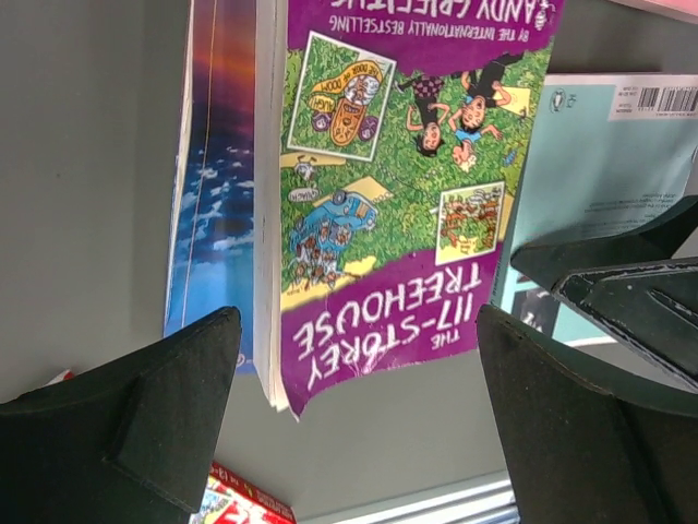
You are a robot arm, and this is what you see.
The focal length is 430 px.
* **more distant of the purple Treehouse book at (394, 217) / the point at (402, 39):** The purple Treehouse book at (394, 217).
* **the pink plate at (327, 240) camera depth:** Not in view.
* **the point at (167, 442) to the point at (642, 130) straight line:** 308 millimeters.
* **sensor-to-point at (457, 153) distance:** 188 millimeters.
